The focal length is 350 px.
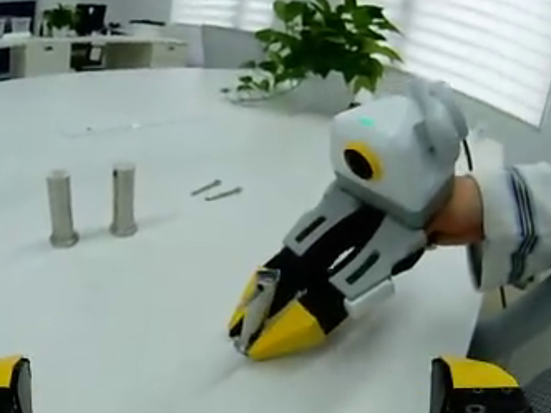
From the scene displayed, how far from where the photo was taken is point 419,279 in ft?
1.122

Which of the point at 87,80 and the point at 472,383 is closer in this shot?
the point at 472,383

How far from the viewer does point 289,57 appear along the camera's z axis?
2.965ft

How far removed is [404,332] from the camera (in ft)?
0.878

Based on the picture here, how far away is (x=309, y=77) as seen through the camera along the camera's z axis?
3.002 ft

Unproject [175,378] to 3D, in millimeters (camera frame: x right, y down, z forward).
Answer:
(-57, 104, 186)

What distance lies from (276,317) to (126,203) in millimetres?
161

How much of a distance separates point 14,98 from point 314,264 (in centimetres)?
76.9

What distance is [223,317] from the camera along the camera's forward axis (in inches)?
9.54

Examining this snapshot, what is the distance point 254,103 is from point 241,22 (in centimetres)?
280.3

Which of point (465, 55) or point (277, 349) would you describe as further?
point (465, 55)

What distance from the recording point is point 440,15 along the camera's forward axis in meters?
2.056

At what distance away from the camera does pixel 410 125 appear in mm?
186

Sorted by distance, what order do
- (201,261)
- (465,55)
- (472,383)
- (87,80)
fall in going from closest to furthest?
1. (472,383)
2. (201,261)
3. (87,80)
4. (465,55)

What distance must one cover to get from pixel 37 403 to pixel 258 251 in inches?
8.95

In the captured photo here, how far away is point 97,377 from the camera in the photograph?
0.556ft

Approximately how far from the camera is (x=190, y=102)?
2.591ft

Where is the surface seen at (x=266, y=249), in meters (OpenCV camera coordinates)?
(-0.008, 0.040, 0.329)

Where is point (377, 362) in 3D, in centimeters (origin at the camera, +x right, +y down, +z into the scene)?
(7.8, 11.3, 23.5)

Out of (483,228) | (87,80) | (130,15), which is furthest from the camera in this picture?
(130,15)

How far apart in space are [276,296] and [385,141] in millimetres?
118

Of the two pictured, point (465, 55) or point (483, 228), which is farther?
point (465, 55)

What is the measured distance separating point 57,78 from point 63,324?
92.6 centimetres
